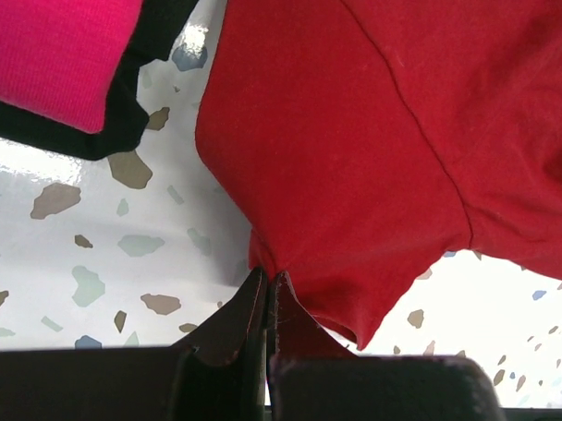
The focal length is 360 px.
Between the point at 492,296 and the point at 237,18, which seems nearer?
the point at 237,18

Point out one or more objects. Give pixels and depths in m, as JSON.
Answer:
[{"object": "red cloth", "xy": [358, 159], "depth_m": 0.204}]

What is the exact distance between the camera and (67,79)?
8.0cm

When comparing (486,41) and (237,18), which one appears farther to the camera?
(486,41)

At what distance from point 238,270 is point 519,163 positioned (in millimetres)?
203

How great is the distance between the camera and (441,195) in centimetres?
23.3

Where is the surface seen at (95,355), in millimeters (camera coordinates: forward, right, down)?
(33, -17, 14)

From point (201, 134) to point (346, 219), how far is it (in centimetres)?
9.1

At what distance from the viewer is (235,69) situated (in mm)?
169

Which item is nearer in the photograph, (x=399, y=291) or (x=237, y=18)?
(x=237, y=18)

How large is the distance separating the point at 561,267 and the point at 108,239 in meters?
0.34

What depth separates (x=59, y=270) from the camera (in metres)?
0.17

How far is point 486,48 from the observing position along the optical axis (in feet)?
0.69

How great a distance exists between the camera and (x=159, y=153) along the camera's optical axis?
168mm

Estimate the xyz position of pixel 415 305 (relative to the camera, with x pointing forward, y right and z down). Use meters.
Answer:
(0.260, 0.099, 0.070)

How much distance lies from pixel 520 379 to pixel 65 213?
420 millimetres

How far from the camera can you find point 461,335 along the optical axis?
29.1 cm

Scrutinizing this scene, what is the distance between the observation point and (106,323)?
18.2 cm
